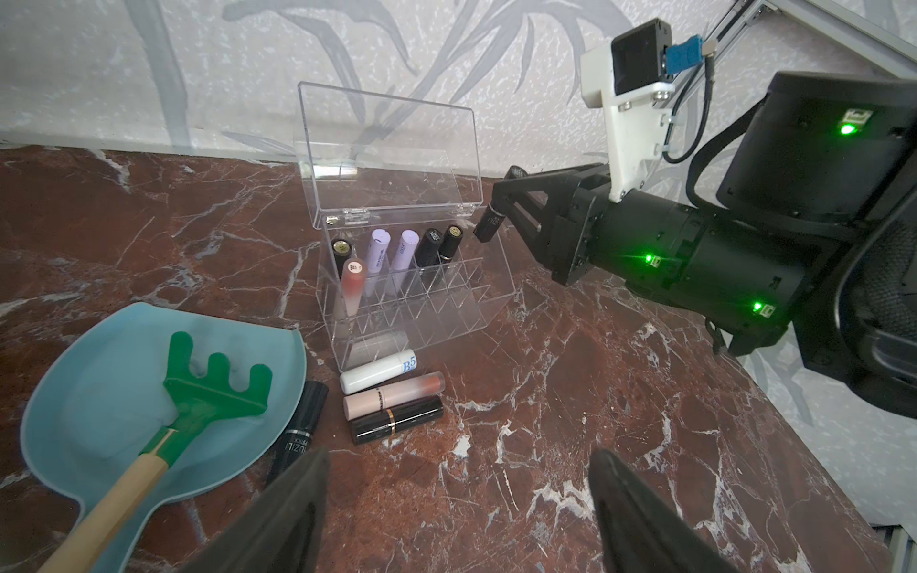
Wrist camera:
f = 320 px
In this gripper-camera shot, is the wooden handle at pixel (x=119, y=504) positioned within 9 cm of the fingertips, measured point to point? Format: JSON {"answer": false}
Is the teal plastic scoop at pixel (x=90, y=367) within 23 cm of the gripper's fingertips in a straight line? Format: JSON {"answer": false}
